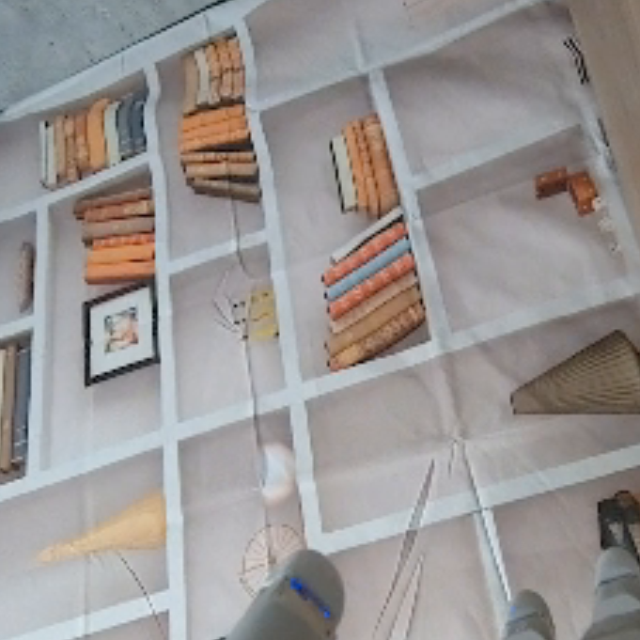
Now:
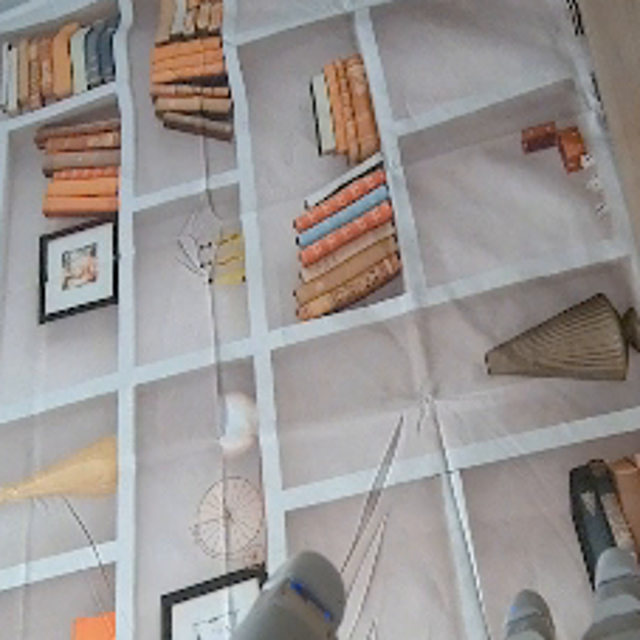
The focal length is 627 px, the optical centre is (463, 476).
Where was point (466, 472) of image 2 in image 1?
[498, 509]
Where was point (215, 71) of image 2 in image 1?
[240, 137]
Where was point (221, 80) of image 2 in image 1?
[246, 145]
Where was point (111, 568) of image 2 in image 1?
[164, 616]
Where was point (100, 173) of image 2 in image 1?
[136, 240]
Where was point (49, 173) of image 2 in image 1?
[88, 242]
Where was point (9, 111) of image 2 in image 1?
[49, 185]
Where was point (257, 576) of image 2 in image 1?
hidden
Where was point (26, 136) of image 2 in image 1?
[66, 208]
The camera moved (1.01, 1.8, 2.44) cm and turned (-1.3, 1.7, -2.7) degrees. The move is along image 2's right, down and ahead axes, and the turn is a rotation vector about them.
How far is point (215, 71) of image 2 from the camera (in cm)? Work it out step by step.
In image 1: (240, 137)
Lens distortion: small, but non-square pixels can throw off triangulation
Estimated depth ≈ 72.1 cm
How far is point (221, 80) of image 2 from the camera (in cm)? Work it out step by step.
In image 1: (246, 145)
Lens distortion: small, but non-square pixels can throw off triangulation
Estimated depth ≈ 71.7 cm
